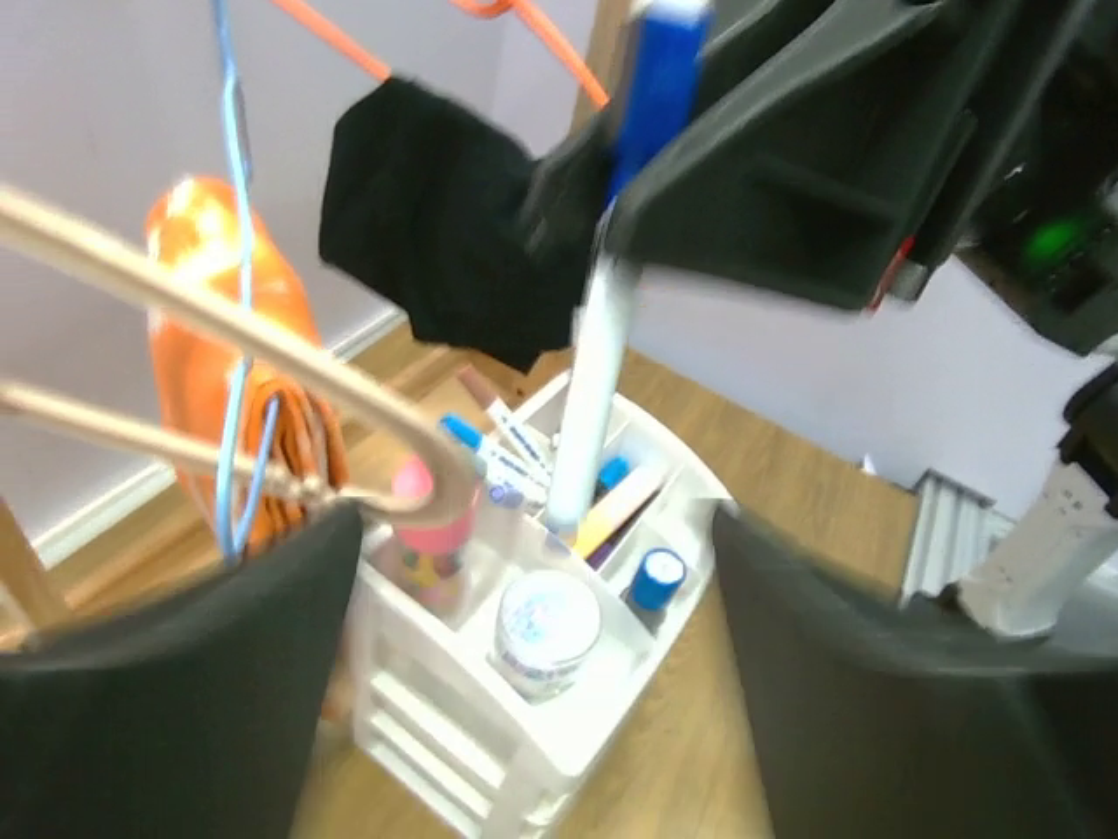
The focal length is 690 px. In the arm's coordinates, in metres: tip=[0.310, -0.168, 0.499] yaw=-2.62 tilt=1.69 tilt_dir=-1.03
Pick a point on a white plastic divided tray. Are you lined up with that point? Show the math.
White plastic divided tray: at (495, 761)
Going straight down, the gripper lands at: (534, 514)
Gap right in the picture ≈ 0.026 m, ignoring height (the point only appears left of the landing spot because of the viewpoint)
Gap up in the picture ≈ 0.071 m, ignoring height (the point only appears below the landing spot because of the viewpoint)
Picture right, in the arm's axes = (cos(yaw), sin(yaw)) = (cos(-2.62), sin(-2.62)) = (-0.867, -0.498)
Picture up, in the arm's axes = (-sin(yaw), cos(yaw)) = (0.498, -0.867)
Move = gap right · picture right + gap up · picture up = 0.026 · (-0.867, -0.498) + 0.071 · (0.498, -0.867) = (0.013, -0.075) m
New position = tip + move = (0.310, -0.168) + (0.013, -0.075) = (0.323, -0.243) m
Length of the move = √(0.013² + (-0.075)²) = 0.076 m
Lined up (within 0.02 m)? 0.076 ≥ 0.02, so no
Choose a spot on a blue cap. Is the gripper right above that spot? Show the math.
Blue cap: at (661, 572)
Going straight down, the gripper lands at: (534, 514)
Gap right in the picture ≈ 0.105 m
Gap up in the picture ≈ 0.140 m, ignoring height (the point only appears below the landing spot because of the viewpoint)
Picture right, in the arm's axes = (cos(yaw), sin(yaw)) = (cos(-2.62), sin(-2.62)) = (-0.867, -0.498)
Picture up, in the arm's axes = (-sin(yaw), cos(yaw)) = (0.498, -0.867)
Move = gap right · picture right + gap up · picture up = 0.105 · (-0.867, -0.498) + 0.140 · (0.498, -0.867) = (-0.021, -0.174) m
New position = tip + move = (0.310, -0.168) + (-0.021, -0.174) = (0.289, -0.342) m
Length of the move = √((-0.021)² + (-0.174)²) = 0.175 m
Lined up (within 0.02 m)? 0.175 ≥ 0.02, so no
